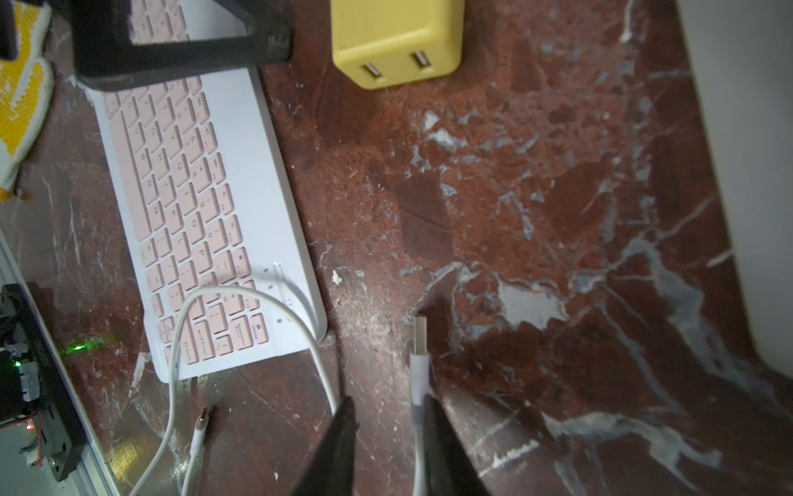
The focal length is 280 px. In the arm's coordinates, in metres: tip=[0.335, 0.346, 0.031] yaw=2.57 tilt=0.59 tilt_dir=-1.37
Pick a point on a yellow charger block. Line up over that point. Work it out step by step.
Yellow charger block: at (397, 40)
Going straight down, the gripper lands at: (411, 379)
Offset right in the image ≈ 0.004 m
Offset up in the image ≈ 0.111 m
Image right, in the arm's axes = (cos(yaw), sin(yaw)) = (cos(2.57), sin(2.57)) = (-0.841, 0.541)
Image up, in the arm's axes = (-sin(yaw), cos(yaw)) = (-0.541, -0.841)
Move = offset right × image right + offset up × image up = 0.004 × (-0.841, 0.541) + 0.111 × (-0.541, -0.841) = (-0.063, -0.091) m
Goal = tip + move = (0.335, 0.346) + (-0.063, -0.091) = (0.272, 0.255) m
Length of the move = √((-0.063)² + (-0.091)²) = 0.111 m
Lined up to begin with (within 0.02 m)? 0.111 ≥ 0.02, so no
